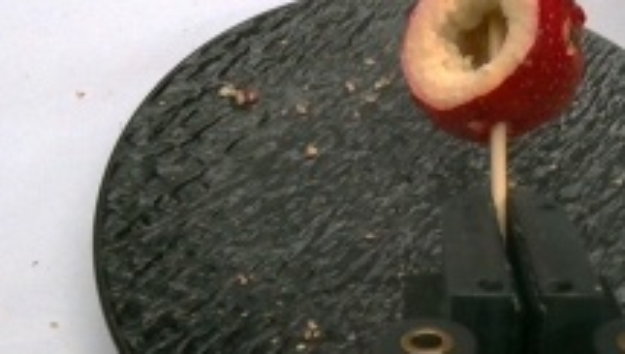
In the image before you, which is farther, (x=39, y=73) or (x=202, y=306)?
(x=39, y=73)

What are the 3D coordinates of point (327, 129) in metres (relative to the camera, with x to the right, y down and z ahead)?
(0.006, -0.017, 0.232)

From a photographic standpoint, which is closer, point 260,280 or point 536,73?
point 536,73

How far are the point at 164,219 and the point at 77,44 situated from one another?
0.379 ft

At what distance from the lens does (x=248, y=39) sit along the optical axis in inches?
9.78

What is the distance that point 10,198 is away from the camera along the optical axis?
0.23m

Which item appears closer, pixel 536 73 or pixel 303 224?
pixel 536 73

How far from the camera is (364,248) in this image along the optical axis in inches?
7.90

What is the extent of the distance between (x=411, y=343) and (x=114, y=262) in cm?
13.4

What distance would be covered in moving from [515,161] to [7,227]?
172mm

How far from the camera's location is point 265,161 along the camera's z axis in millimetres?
221

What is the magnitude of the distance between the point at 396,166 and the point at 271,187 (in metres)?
0.04

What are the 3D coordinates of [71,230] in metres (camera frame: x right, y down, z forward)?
(-0.076, 0.018, 0.221)

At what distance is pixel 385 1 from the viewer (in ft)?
0.87

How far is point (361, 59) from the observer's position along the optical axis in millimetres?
251

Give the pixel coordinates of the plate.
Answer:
(297, 219)

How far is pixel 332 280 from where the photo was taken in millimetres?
193

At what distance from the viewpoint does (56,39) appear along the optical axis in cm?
28.3

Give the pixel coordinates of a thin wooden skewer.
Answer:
[498,166]
